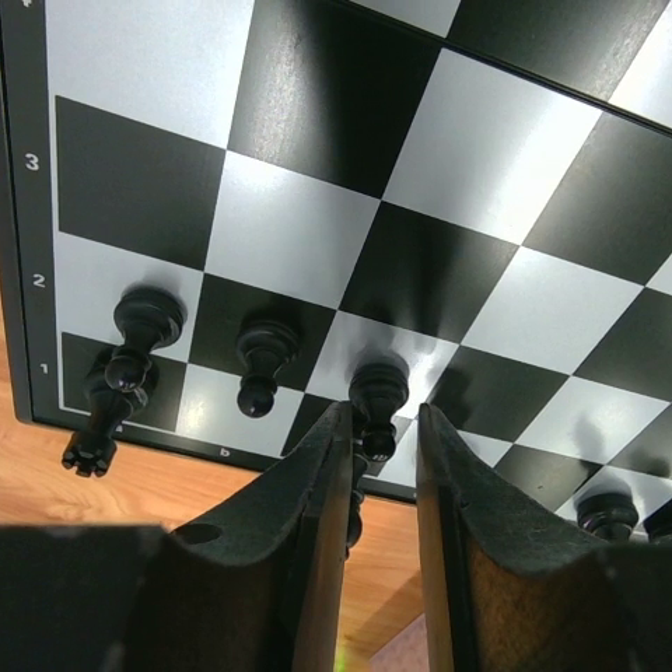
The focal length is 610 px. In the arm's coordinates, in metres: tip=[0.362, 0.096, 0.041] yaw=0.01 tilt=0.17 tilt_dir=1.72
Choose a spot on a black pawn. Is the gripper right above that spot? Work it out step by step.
Black pawn: at (268, 342)
Spot straight below the gripper: (384, 395)
Offset right in the image: about -0.028 m
Offset up in the image: about 0.015 m
Image right, in the arm's axes = (cos(yaw), sin(yaw)) = (cos(0.01), sin(0.01)) = (1.000, 0.010)
Image up, in the arm's axes = (-sin(yaw), cos(yaw)) = (-0.010, 1.000)
Move = offset right * image right + offset up * image up = -0.028 * (1.000, 0.010) + 0.015 * (-0.010, 1.000) = (-0.028, 0.015) m
Target = tip + move = (0.362, 0.096) + (-0.028, 0.015) = (0.334, 0.111) m
Distance to move = sqrt((-0.028)^2 + 0.015^2) = 0.032 m
Lined up (within 0.02 m)? 0.032 >= 0.02, so no
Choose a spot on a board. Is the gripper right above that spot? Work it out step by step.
Board: at (602, 203)
Spot straight below the gripper: (384, 395)
Offset right in the image: about 0.044 m
Offset up in the image: about 0.053 m
Image right, in the arm's axes = (cos(yaw), sin(yaw)) = (cos(0.01), sin(0.01)) = (1.000, 0.010)
Image up, in the arm's axes = (-sin(yaw), cos(yaw)) = (-0.010, 1.000)
Move = offset right * image right + offset up * image up = 0.044 * (1.000, 0.010) + 0.053 * (-0.010, 1.000) = (0.043, 0.053) m
Target = tip + move = (0.362, 0.096) + (0.043, 0.053) = (0.405, 0.149) m
Distance to move = sqrt(0.043^2 + 0.053^2) = 0.068 m
Lined up (within 0.02 m)? 0.068 >= 0.02, so no
